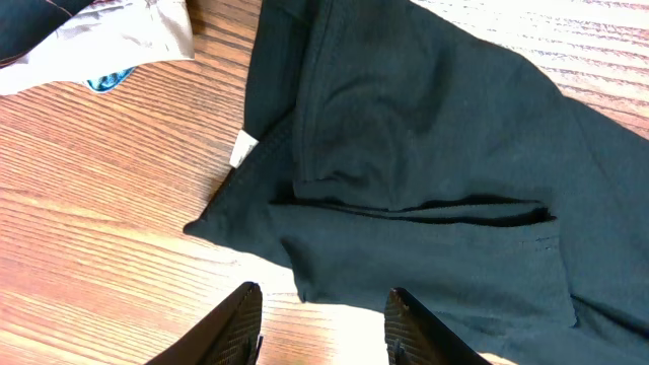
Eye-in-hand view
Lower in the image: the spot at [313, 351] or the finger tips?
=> the spot at [313, 351]
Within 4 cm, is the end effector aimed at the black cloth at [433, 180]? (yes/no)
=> no
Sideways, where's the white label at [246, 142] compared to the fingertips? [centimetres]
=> left 4.9
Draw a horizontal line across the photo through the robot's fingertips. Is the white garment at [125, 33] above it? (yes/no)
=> yes
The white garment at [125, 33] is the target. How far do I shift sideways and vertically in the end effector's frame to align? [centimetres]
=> left 9.1, up 6.8
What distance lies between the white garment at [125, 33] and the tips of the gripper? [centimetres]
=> 14.7
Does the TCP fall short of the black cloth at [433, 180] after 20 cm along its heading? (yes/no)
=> no
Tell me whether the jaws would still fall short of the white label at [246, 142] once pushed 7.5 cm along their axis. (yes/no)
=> yes
